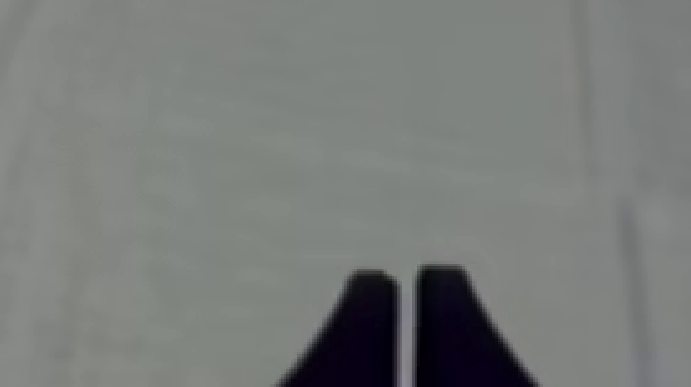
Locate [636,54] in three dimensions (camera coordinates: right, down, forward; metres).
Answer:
(0.123, -0.059, 0.398)

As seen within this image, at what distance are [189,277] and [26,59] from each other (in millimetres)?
115

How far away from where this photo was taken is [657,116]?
37.7 cm

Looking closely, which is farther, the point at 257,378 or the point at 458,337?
the point at 257,378

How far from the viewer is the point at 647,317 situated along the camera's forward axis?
31.8cm

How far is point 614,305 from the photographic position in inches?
12.61

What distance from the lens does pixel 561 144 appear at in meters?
0.361

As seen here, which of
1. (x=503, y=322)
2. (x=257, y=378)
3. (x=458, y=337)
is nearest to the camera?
(x=458, y=337)

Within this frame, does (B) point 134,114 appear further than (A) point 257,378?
Yes

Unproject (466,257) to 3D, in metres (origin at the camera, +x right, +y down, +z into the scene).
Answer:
(0.040, 0.021, 0.324)

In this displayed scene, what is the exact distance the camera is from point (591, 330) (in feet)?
1.029

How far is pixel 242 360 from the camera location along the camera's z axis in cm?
28.6

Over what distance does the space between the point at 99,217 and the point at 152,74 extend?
0.222 feet

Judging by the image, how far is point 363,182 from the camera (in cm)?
33.6

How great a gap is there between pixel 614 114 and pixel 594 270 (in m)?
0.077

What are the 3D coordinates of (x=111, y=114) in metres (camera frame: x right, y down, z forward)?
(-0.083, -0.027, 0.341)

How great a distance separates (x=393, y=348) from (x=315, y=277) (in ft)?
0.698

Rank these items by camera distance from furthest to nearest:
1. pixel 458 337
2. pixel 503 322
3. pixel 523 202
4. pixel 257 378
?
pixel 523 202
pixel 503 322
pixel 257 378
pixel 458 337

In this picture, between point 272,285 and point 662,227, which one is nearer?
point 272,285

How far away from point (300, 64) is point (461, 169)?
7.4cm

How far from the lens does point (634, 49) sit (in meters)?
0.401

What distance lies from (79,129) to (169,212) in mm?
49

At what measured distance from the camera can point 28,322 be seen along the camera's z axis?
0.938 feet
